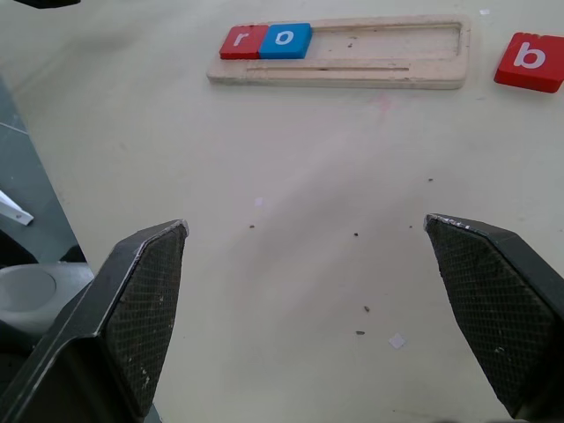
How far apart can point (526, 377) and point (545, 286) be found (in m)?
0.017

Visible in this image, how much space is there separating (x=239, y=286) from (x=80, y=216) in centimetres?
13.2

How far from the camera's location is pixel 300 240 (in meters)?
0.175

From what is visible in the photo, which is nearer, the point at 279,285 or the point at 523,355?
the point at 523,355

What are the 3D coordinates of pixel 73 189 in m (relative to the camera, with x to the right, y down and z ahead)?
(-0.146, -0.015, 0.245)

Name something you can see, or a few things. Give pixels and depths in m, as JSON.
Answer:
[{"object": "loose red tile", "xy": [529, 60], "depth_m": 0.182}, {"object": "wooden tray", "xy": [388, 72], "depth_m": 0.212}, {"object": "blue tile", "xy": [284, 40], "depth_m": 0.240}, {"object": "counter", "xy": [291, 229], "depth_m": 0.179}]

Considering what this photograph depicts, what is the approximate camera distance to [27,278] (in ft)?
1.253

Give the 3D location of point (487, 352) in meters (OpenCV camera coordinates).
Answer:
(0.045, 0.031, 0.074)

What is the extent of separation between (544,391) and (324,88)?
0.641ft

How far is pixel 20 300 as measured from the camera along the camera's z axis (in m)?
0.357

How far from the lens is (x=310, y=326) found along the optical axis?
0.500 ft

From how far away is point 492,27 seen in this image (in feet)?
0.680

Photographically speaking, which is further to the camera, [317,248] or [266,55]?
[266,55]

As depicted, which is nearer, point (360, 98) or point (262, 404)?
point (262, 404)

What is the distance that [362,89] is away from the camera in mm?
212

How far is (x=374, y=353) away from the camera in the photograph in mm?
135

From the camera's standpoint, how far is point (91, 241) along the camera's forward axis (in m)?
0.217

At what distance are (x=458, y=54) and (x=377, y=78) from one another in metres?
0.048
